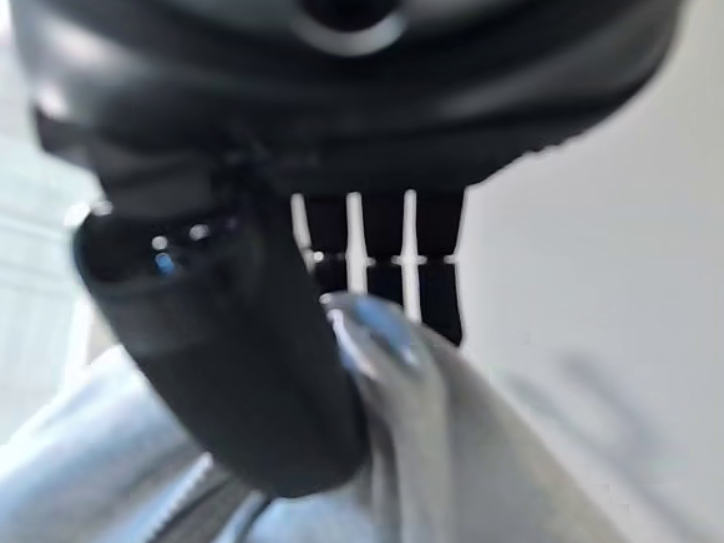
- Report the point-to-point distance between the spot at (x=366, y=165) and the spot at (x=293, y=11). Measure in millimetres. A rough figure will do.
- 27 millimetres
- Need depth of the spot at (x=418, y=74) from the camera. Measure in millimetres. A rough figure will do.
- 49 millimetres
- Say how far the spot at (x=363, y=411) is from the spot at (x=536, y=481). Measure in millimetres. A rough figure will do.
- 46 millimetres
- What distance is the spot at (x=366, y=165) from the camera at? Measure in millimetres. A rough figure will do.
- 67 millimetres
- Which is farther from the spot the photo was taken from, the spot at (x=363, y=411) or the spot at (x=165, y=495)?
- the spot at (x=165, y=495)
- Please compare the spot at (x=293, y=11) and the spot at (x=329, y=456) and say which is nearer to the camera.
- the spot at (x=293, y=11)
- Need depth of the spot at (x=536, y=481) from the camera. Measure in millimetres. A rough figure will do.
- 90 millimetres
